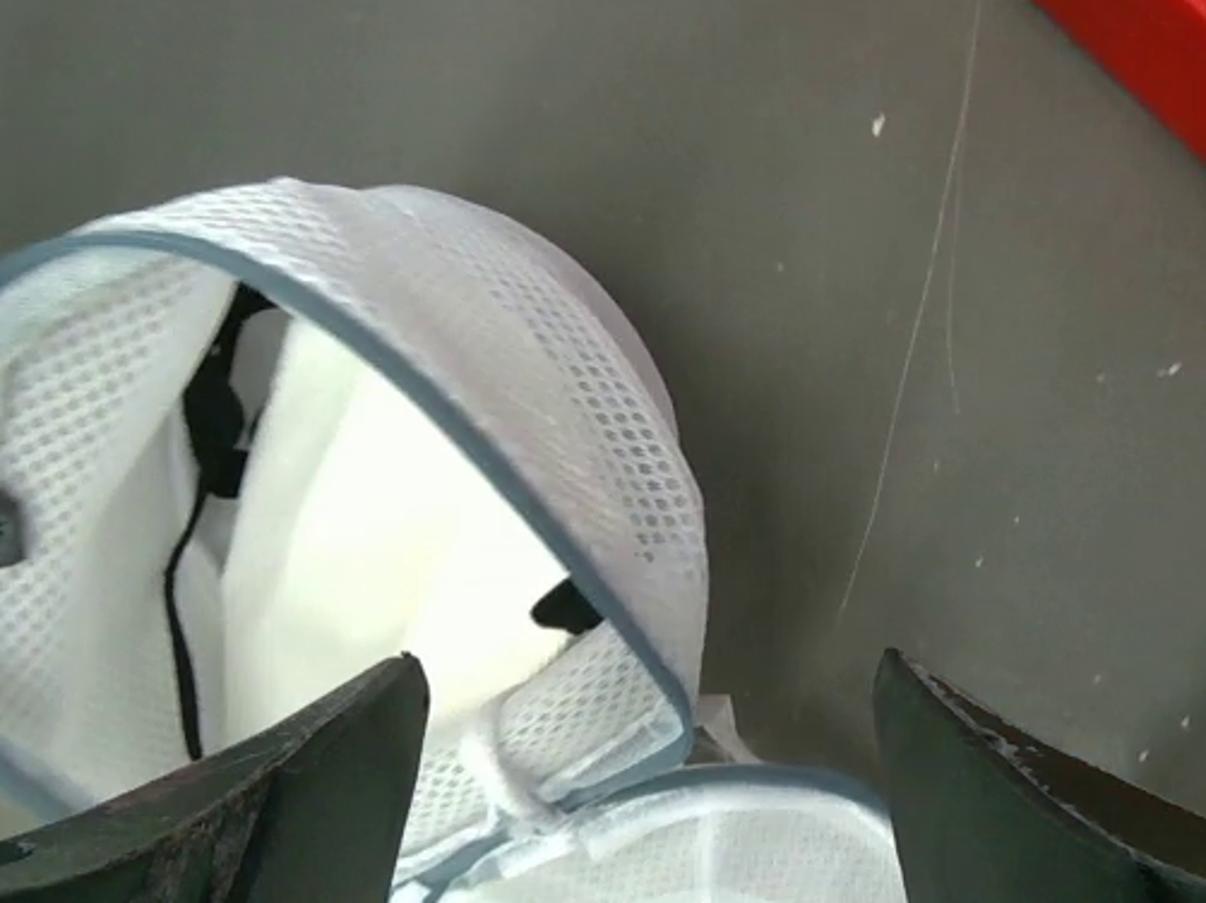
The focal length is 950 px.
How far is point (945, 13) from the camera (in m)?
0.282
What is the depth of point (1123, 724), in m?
0.270
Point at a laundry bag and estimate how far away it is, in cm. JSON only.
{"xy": [306, 431], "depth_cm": 26.5}
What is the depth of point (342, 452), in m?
0.260
